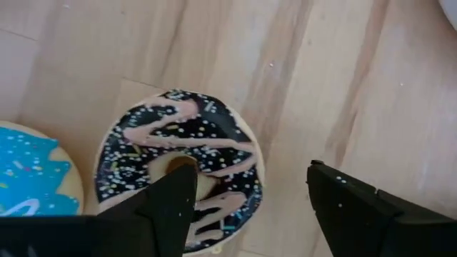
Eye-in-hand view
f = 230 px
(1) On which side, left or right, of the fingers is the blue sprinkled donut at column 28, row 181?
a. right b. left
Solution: b
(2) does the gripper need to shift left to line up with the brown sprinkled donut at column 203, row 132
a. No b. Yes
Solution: b
